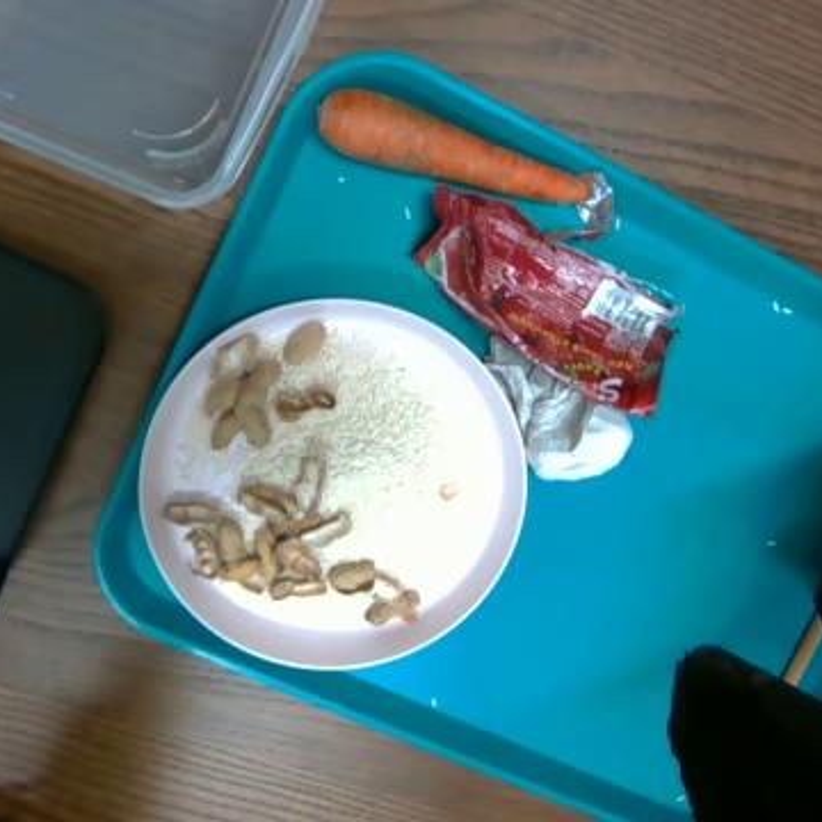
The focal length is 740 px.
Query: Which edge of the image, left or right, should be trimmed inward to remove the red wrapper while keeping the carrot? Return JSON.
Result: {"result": "right"}
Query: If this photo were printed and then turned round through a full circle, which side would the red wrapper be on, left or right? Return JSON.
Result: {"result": "right"}
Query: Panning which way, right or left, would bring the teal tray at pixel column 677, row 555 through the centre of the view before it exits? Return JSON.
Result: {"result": "right"}
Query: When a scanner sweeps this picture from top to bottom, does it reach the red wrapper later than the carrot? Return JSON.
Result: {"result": "yes"}
